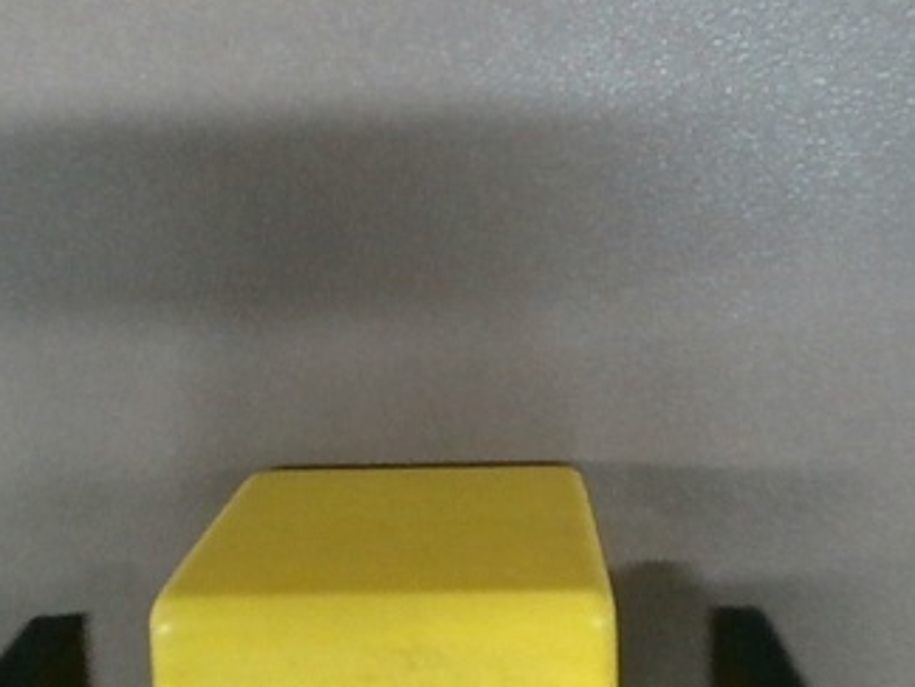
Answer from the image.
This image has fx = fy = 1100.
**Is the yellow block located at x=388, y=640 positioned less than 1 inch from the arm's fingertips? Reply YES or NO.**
NO.

